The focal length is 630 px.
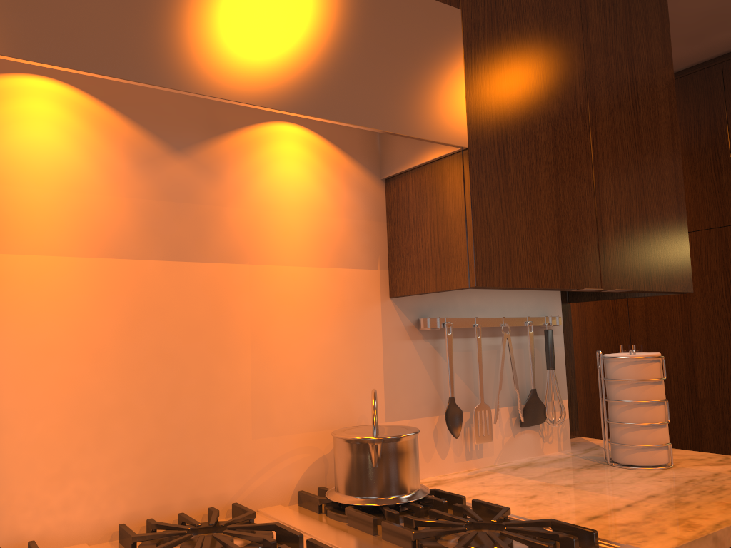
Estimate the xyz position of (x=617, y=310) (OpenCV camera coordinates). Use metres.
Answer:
(1.38, 0.20, 3.47)

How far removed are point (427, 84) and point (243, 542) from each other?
0.97m

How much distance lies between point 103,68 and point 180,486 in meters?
0.79

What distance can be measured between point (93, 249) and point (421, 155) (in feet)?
2.45

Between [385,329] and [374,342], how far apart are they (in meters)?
0.05

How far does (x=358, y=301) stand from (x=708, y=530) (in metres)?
0.85

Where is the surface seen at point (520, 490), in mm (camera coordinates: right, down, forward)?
(353, 494, 1445)

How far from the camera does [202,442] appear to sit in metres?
1.29

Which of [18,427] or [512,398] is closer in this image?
[18,427]

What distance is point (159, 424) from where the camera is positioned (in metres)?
1.24

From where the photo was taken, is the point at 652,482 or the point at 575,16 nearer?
the point at 652,482

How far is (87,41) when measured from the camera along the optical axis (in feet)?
3.09

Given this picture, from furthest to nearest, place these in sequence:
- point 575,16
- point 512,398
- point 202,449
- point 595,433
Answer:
point 595,433 → point 512,398 → point 575,16 → point 202,449

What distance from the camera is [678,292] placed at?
1.81m

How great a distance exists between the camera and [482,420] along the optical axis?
5.50ft

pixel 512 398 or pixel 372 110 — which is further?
pixel 512 398

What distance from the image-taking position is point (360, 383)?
1.52 m

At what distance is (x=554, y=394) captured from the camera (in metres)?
1.92

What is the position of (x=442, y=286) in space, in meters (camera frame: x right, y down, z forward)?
(0.17, 0.03, 1.44)

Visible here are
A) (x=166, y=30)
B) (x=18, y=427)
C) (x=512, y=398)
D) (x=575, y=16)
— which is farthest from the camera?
(x=512, y=398)

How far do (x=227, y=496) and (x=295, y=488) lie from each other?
0.53 feet

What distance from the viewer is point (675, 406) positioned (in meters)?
3.18

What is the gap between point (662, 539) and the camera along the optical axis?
1.08 metres
